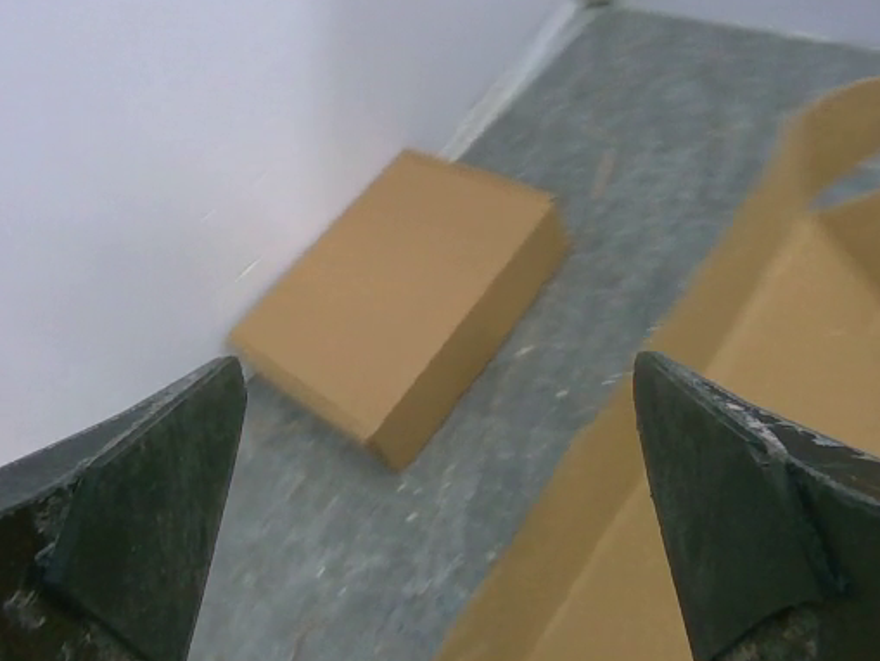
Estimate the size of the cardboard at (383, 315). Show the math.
Real size ≈ 26.4 cm
Endpoints: (312, 409), (491, 175)
Size in pixels = √((491 − 312)² + (409 − 175)²) = 295 px
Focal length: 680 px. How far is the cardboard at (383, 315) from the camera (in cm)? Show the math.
Depth = focal length × real size / size in pixels = 680 × 26.4 / 295 = 60.9 cm
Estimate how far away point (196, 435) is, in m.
0.121
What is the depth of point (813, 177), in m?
0.241
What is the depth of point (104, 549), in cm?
8.8
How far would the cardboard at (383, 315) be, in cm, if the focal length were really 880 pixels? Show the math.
Depth = focal length × real size / size in pixels = 880 × 26.4 / 295 = 78.8 cm
